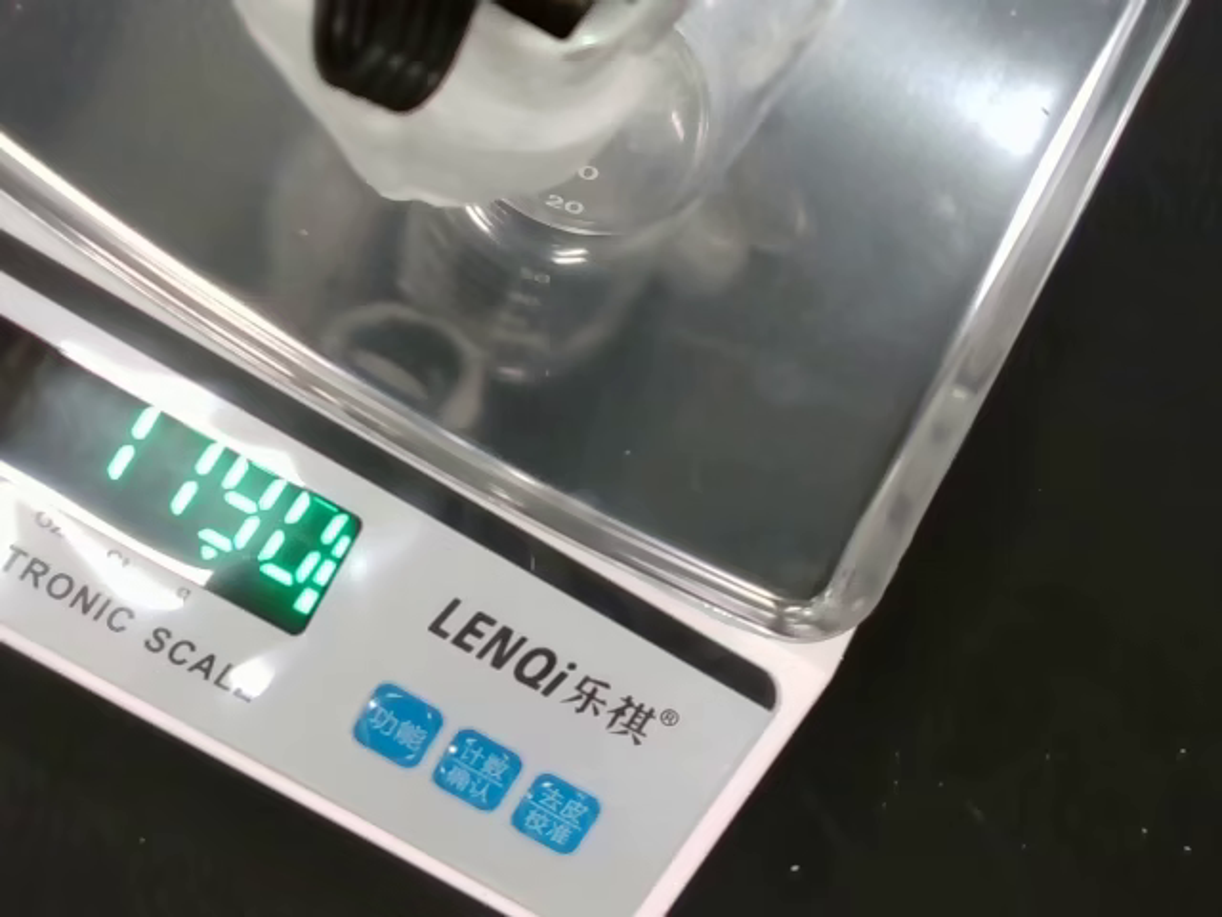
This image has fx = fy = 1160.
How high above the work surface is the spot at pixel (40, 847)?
Its height is 0.00m.
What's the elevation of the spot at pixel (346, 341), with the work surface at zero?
Its height is 0.06m.
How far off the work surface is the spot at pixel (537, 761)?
Its height is 0.03m.
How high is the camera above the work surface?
It's 0.25m up.
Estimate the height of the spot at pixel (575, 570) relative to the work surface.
Its height is 0.05m.
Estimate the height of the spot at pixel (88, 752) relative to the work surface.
Its height is 0.00m.
